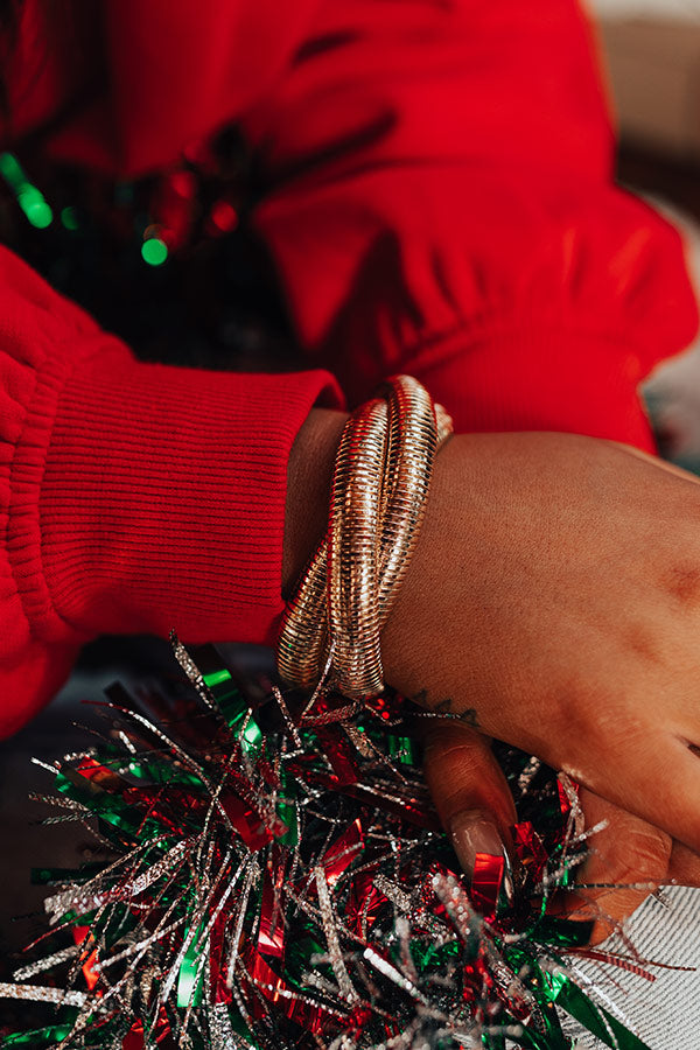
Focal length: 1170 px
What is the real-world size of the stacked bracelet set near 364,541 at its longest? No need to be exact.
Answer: About 68 millimeters
